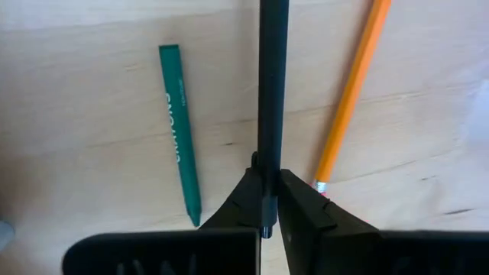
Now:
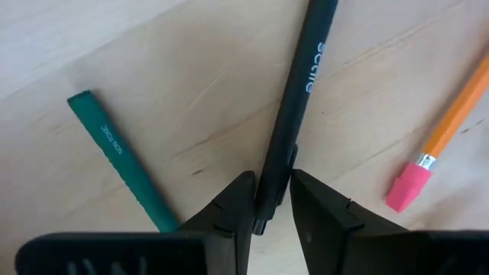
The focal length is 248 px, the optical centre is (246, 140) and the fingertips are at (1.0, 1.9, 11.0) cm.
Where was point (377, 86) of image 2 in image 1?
[380, 124]
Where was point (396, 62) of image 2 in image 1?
[398, 111]
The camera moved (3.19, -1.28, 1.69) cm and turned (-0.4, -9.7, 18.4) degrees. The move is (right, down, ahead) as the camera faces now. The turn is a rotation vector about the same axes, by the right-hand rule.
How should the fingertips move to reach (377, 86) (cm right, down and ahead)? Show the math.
Same point in image 1: (380, 124)
Lens distortion: small
With the camera's turn undone = (380, 124) rotated by (0.4, 9.7, -18.4) degrees = (426, 67)
Shift in x = 426 - 377 = 49 px
Pixels from centre = 426 - 246 = 180 px
Depth = (focal length * move right - pixels from centre * move ahead) / shift = (248 * 3.19 - 180 * 1.69) / 49 = (791.12 - 304.2) / 49 = 486.92 / 49 = 9.9 cm
Right of the camera = (x - centre x) * depth / focal length = (377 - 246) * 9.9 / 248 = 5.2 cm
Down from the camera = (y - centre y) * depth / focal length = (86 - 140) * 9.9 / 248 = -2.2 cm
Offset = (right, down, depth) - fingertips = (5.2, -2.2, 9.9) - (1.0, 1.9, 11.0) = (4.2, -4.1, -1.1) cm
Between the fingers? no
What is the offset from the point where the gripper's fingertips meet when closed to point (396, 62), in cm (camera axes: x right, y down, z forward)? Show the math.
Same point in image 1: (398, 111)
Lens distortion: small
With the camera's turn undone = (398, 111) rotated by (0.4, 9.7, -18.4) degrees = (442, 46)
Shift in x = 442 - 396 = 46 px
Pixels from centre = 442 - 246 = 196 px
Depth = (focal length * move right - pixels from centre * move ahead) / shift = (248 * 3.19 - 196 * 1.69) / 46 = (791.12 - 331.24) / 46 = 459.88 / 46 = 10.0 cm
Right of the camera = (x - centre x) * depth / focal length = (396 - 246) * 10.0 / 248 = 6.0 cm
Down from the camera = (y - centre y) * depth / focal length = (62 - 140) * 10.0 / 248 = -3.1 cm
Offset = (right, down, depth) - fingertips = (6.0, -3.1, 10.0) - (1.0, 1.9, 11.0) = (5.0, -5.0, -1.0) cm
Between the fingers? no
